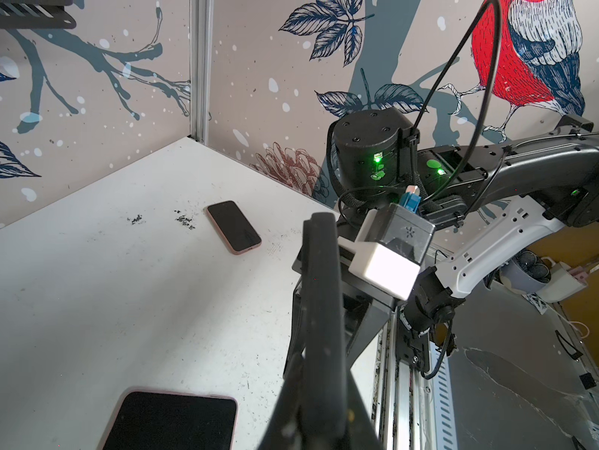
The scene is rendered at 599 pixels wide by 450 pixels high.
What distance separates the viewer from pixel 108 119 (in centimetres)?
59.5

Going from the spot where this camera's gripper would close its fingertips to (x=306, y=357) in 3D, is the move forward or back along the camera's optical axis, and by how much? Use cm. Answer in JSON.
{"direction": "back", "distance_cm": 3.4}

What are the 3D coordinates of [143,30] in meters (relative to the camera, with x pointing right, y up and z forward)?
(-0.340, 0.399, 0.572)

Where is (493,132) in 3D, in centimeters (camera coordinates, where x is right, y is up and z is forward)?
(46.3, 20.4, 56.4)

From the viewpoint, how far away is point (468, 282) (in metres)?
0.429

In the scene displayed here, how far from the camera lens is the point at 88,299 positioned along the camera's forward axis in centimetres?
43.6

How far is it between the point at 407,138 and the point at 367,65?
0.471 metres

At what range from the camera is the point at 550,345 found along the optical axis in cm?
63.7

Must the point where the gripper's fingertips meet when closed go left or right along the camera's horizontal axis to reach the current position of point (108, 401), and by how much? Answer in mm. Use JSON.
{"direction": "left", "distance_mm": 257}

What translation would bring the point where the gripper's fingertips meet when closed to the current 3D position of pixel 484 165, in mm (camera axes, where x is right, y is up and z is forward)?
(194, 109, 162)

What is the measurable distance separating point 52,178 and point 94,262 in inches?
8.07

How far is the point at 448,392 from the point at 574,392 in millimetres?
371

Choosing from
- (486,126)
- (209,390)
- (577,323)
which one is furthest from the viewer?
(577,323)

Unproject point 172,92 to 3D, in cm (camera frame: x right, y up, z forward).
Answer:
(-34.9, 34.3, 72.2)

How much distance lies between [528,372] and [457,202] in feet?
1.959

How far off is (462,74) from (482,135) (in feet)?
0.477

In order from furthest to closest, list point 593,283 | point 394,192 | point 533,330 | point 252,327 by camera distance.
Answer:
1. point 593,283
2. point 533,330
3. point 252,327
4. point 394,192

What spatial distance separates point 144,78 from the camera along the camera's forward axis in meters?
0.626

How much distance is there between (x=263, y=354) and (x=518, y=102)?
0.712 meters

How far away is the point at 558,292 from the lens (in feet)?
2.338

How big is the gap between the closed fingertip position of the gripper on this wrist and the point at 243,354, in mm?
387

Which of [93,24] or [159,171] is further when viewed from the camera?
[159,171]

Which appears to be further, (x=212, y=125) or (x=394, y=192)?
(x=212, y=125)

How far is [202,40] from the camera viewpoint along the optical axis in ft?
2.279

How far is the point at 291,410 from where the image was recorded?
0.067 m

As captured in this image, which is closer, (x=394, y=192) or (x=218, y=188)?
(x=394, y=192)

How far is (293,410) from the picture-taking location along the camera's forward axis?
0.067 m
